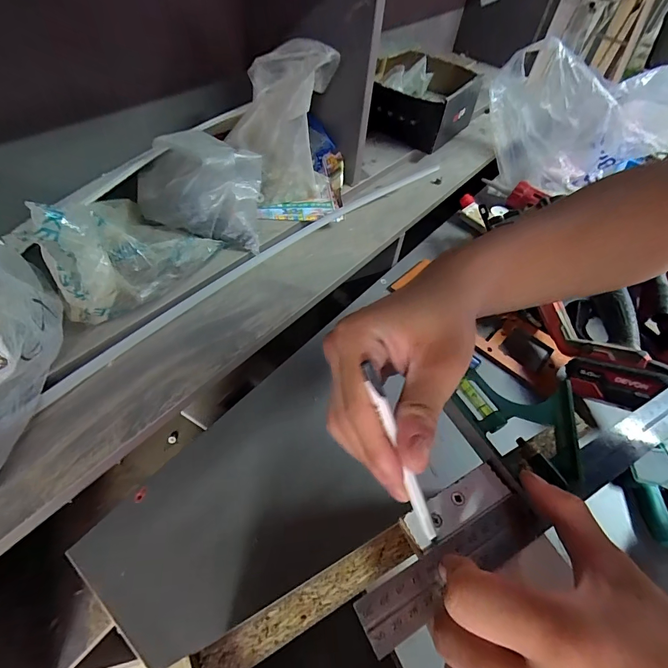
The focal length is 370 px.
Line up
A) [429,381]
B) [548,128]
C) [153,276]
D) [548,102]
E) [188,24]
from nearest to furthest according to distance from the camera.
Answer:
[429,381] → [153,276] → [188,24] → [548,102] → [548,128]

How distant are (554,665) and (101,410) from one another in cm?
41.2

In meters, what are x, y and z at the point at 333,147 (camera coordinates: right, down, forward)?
(0.000, -0.310, 0.619)

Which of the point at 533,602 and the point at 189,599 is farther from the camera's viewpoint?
the point at 189,599

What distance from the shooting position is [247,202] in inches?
19.88

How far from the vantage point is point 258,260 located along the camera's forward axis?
0.526m

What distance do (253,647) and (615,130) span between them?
95.7cm

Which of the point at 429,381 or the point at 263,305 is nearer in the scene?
the point at 429,381

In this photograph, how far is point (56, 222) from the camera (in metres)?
0.324

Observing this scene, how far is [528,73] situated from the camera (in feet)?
2.322

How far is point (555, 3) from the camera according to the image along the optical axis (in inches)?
37.52

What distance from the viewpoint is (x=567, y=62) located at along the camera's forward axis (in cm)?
65.2

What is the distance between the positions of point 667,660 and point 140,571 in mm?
415

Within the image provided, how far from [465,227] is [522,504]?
67.4cm

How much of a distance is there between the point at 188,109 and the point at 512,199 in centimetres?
66.6

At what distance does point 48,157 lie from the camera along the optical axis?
1.606 ft

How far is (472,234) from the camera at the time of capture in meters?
0.778

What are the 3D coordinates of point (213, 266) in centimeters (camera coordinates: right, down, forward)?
(-16.1, -9.0, 49.7)

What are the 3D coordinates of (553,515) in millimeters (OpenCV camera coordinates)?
(119, 98, 201)

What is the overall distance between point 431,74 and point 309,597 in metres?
0.979

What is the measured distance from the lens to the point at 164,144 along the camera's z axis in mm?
436

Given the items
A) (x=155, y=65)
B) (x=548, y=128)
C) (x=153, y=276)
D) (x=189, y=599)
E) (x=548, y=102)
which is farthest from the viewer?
(x=548, y=128)

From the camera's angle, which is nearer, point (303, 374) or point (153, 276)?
point (153, 276)
